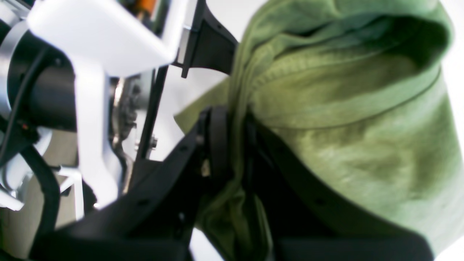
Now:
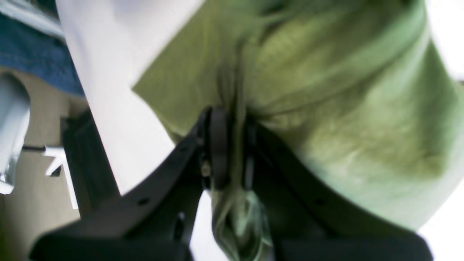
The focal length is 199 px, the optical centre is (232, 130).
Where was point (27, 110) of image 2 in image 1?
[47, 130]
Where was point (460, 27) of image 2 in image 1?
[451, 73]
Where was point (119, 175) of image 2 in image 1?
hidden
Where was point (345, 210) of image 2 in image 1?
on the gripper
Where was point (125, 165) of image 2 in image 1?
hidden
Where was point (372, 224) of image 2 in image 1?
on the gripper
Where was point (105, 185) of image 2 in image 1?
hidden
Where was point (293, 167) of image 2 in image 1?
on the gripper
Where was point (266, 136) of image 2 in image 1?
on the gripper
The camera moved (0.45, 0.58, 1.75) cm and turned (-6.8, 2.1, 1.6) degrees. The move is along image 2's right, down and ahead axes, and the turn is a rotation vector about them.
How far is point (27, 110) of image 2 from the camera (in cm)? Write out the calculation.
Same point in image 1: (47, 130)
Lens distortion: small
Without the rotation = (47, 130) rotated by (6.8, -2.1, -1.6) degrees = (32, 111)
Shift in x = 32 - 27 = 5 px, too small to triangulate
Depth: about 89.0 cm
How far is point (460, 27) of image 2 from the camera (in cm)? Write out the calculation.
Same point in image 1: (451, 73)
Lens distortion: too large to triangulate
Depth: about 14.5 cm
